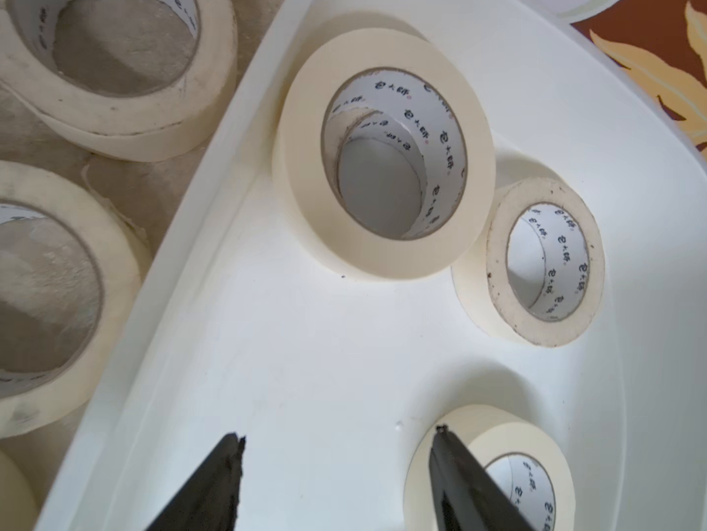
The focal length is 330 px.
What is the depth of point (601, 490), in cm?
24.2
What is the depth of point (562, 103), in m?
0.21
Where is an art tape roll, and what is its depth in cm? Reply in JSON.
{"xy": [378, 89], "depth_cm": 17.9}
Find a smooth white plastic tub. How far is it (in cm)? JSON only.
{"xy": [273, 351], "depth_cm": 20.8}
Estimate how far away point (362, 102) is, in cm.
19.1
